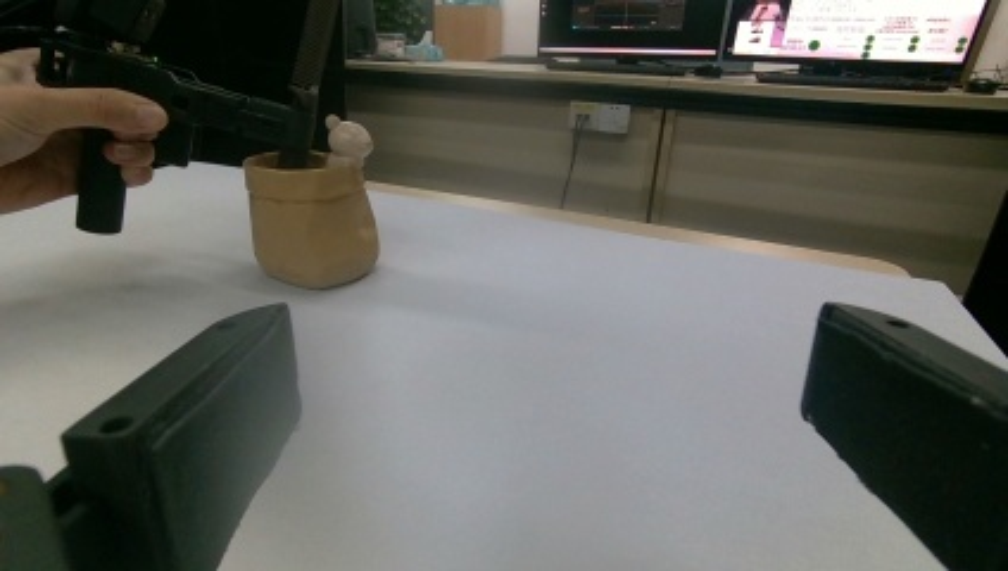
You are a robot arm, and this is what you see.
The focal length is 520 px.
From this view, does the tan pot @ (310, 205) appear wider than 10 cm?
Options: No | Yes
No
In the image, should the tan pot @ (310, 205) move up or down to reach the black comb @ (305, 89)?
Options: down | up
up
